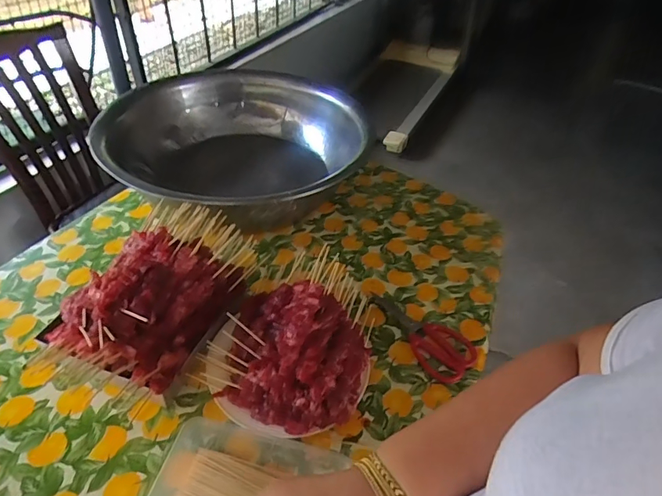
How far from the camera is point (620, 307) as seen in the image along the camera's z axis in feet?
7.304

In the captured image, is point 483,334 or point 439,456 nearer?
point 439,456

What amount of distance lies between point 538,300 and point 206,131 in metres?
1.542

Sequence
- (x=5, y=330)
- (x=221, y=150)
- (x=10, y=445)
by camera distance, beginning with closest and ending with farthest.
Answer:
(x=10, y=445) → (x=5, y=330) → (x=221, y=150)

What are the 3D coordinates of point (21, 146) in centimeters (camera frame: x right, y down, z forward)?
(-89.2, -29.2, 131.1)

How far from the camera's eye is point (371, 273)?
0.928m

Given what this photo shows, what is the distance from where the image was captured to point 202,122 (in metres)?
1.204

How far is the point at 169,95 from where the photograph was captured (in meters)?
1.140

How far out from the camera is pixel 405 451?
14.05 inches

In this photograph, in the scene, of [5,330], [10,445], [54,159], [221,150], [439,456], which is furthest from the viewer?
[54,159]

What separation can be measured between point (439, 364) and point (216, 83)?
36.67 inches

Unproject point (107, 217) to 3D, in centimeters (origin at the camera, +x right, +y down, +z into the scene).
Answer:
(-48.4, -6.5, 98.5)

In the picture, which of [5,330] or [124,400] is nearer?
[124,400]

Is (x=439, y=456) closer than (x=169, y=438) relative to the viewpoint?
Yes

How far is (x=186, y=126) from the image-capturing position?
122.8cm

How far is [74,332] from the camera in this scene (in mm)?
653

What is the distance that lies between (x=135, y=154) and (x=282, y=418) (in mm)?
734

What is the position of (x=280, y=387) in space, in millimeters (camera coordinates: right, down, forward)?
(-71, 197, 641)

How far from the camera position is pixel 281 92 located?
1.261 metres

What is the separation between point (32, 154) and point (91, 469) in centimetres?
109.0

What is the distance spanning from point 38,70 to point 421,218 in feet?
3.909

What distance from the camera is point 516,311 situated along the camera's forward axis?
1.943 m

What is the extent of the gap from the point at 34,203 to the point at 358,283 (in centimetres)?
107.7
